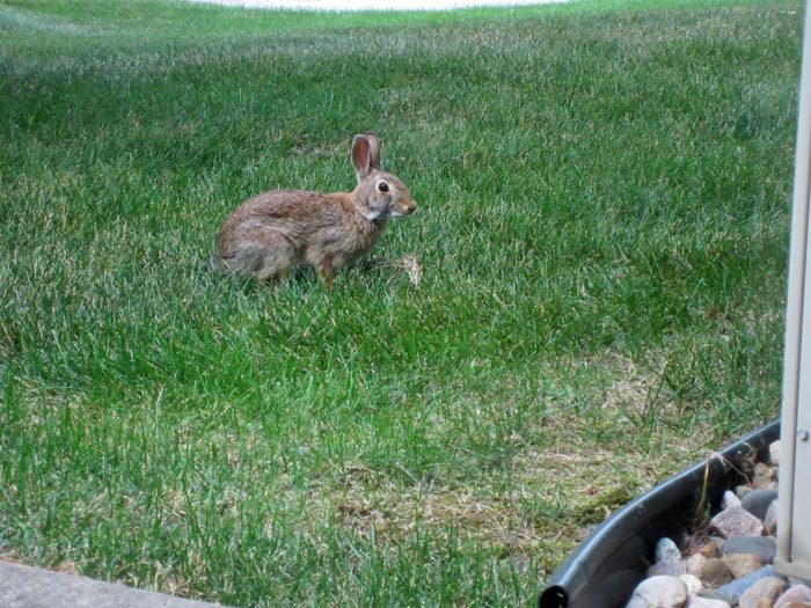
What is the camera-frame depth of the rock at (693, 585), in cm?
268.5
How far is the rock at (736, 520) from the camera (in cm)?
287.7
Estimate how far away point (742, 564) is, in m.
2.67
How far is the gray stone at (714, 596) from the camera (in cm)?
261.5
